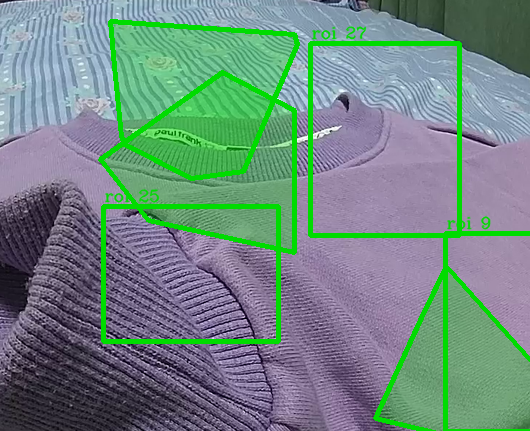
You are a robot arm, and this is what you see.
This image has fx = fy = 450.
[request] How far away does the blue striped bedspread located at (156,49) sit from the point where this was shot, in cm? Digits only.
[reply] 34.3
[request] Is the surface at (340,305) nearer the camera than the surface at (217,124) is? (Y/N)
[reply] Y
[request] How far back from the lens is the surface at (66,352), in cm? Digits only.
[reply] 7.1
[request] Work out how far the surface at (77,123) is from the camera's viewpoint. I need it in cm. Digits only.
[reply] 19.4
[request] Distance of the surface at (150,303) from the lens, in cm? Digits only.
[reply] 8.6
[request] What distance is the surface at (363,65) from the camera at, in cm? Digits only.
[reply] 37.3
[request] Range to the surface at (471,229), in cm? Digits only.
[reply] 16.7
